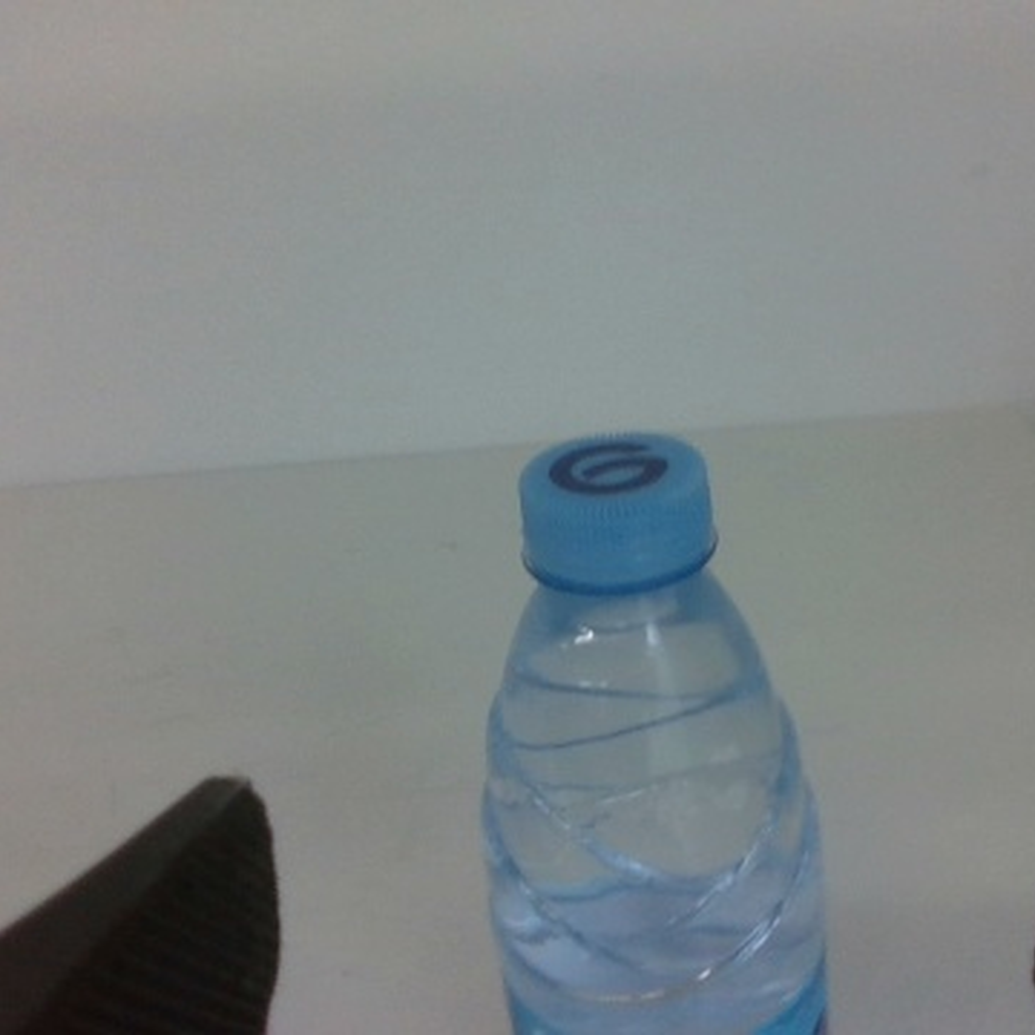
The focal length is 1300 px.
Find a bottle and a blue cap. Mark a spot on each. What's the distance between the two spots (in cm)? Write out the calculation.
Bottle: pixel (668, 909), depth ~ 21.7 cm
Blue cap: pixel (610, 487), depth ~ 20.4 cm
Gap in the image plane ~ 7.1 cm
Depth gap = 21.7 - 20.4 = 1.3 cm
Distance = sqrt(gap in the image plane**2 + depth gap**2) = sqrt(7.1**2 + 1.3**2) = 7.2 cm
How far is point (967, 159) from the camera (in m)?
0.565
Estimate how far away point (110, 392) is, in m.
0.607
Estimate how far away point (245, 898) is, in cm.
11.0
